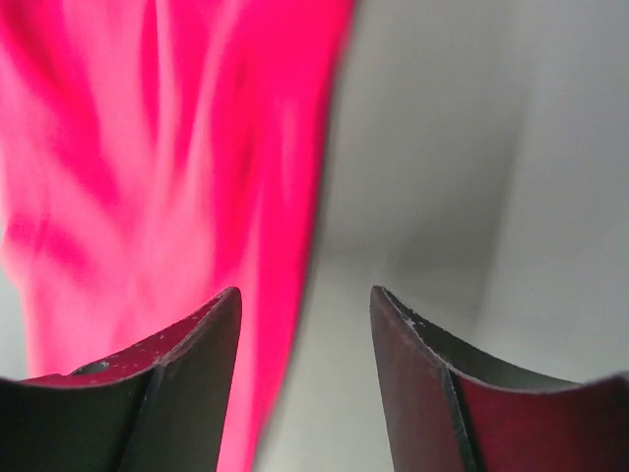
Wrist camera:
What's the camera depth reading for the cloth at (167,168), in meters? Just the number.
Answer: 0.186
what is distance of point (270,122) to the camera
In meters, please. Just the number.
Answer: 0.152
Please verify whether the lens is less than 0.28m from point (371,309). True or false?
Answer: True.
